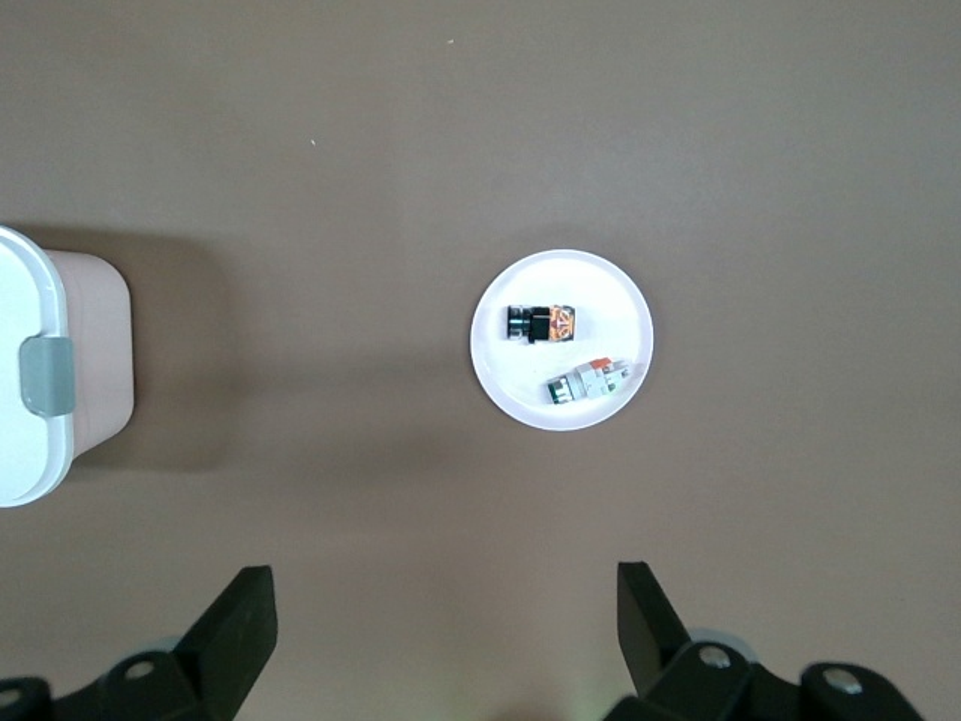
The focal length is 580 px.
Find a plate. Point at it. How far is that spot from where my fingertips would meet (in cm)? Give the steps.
Where the fingertips would meet: pixel (445, 574), depth ≈ 16.4 cm
Plate: pixel (611, 316), depth ≈ 59.9 cm
Forward = object depth − fingertip depth = 59.9 − 16.4 = 43.5 cm
Right of the fingertips ≈ 14.3 cm
Down from the fingertips ≈ -10.8 cm
Straight-line distance = √(forward² + right² + down²) = √(43.5² + 14.3² + (-10.8)²) = 47.0 cm
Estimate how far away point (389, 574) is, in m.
0.655
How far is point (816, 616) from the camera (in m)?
0.648
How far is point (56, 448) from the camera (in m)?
0.484
